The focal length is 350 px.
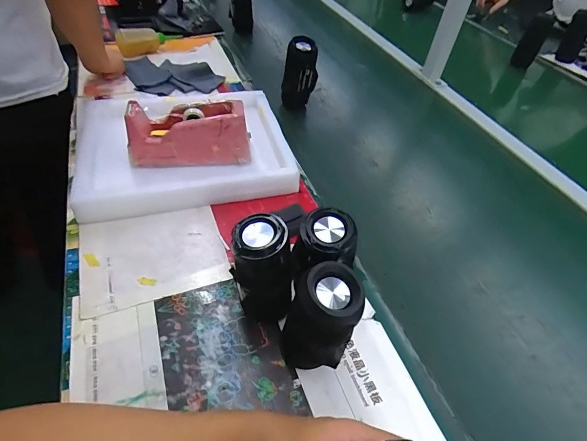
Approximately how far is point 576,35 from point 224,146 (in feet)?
4.38

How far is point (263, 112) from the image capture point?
0.76 meters

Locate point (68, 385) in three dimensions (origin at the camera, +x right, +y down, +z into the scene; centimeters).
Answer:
(-24.7, 18.1, 38.5)

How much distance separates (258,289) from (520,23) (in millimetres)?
1925

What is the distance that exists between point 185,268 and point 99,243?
0.464 feet

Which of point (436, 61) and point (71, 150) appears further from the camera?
point (436, 61)

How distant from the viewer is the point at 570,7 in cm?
147.8

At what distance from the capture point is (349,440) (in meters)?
0.28

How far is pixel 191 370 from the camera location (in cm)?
40.8

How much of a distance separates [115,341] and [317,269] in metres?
0.27

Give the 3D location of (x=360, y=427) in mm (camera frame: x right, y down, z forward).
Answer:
(57, 174, 295)

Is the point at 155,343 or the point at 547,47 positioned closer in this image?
the point at 155,343

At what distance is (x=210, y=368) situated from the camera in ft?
1.35

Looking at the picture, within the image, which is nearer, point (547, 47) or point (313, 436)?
point (313, 436)

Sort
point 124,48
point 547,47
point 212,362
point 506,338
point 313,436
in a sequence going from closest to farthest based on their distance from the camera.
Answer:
point 313,436 → point 212,362 → point 506,338 → point 124,48 → point 547,47

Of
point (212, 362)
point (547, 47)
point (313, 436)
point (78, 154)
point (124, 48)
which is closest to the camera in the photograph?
point (313, 436)

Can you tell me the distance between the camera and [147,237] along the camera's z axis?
1.774ft

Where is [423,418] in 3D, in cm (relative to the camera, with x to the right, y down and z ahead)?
(14.5, 22.2, 39.2)

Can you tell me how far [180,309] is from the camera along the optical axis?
0.46 metres

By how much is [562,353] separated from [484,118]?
0.68 meters

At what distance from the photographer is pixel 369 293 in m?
0.49

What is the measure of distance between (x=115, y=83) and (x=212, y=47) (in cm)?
31.4

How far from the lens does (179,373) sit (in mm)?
405
